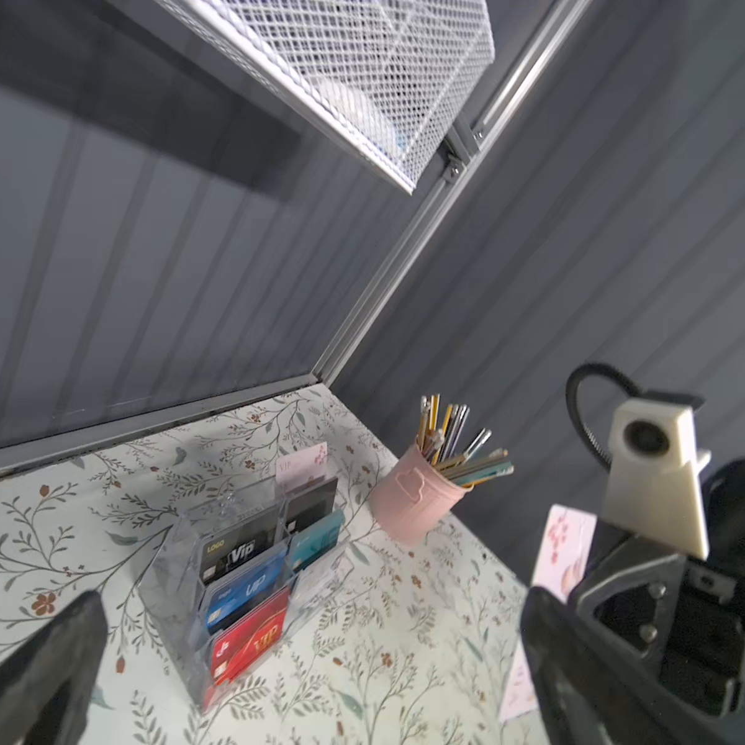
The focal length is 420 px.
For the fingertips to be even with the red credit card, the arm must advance 13.5 cm.
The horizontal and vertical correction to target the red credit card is 5.3 cm left and 22.5 cm down.
